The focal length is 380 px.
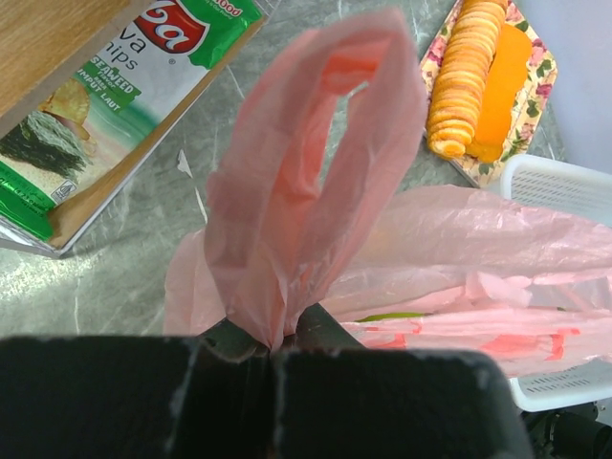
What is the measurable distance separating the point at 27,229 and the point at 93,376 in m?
0.284

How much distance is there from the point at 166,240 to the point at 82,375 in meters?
0.317

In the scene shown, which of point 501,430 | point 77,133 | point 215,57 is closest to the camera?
point 501,430

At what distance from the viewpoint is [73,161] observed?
0.272 metres

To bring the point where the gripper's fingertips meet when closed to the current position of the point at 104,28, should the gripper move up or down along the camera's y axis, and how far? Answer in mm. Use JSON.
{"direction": "up", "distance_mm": 70}

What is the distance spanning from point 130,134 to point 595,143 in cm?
70.1

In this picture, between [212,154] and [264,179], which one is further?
[212,154]

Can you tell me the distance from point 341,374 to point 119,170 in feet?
1.050

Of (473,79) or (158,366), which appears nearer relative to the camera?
(158,366)

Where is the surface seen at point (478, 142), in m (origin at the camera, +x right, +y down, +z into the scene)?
(0.222, -0.114, 0.476)

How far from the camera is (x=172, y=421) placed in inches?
1.23

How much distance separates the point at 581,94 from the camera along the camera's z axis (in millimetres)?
606

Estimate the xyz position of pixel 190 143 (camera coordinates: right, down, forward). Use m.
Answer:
(-0.106, -0.082, 0.347)

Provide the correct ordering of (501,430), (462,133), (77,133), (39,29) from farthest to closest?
(462,133) > (77,133) > (39,29) > (501,430)

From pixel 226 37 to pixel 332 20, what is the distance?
0.148m

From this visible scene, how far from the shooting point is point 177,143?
1.121ft

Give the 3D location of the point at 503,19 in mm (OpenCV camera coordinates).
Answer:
(270, -288, 502)

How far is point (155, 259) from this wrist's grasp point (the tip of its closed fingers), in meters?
0.216

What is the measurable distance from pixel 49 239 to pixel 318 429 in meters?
0.319

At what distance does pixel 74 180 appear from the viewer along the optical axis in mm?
270

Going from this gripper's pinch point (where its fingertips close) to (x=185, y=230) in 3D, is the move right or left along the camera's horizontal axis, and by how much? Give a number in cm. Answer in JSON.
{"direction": "left", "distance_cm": 10.2}

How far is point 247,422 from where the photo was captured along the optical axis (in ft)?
0.195

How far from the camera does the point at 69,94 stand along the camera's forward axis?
28.0 centimetres

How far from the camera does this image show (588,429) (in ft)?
1.599

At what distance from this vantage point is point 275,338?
0.080 meters

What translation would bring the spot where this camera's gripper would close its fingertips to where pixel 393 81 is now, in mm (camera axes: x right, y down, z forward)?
(27, -53, -62)

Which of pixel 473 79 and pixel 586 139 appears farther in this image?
pixel 586 139
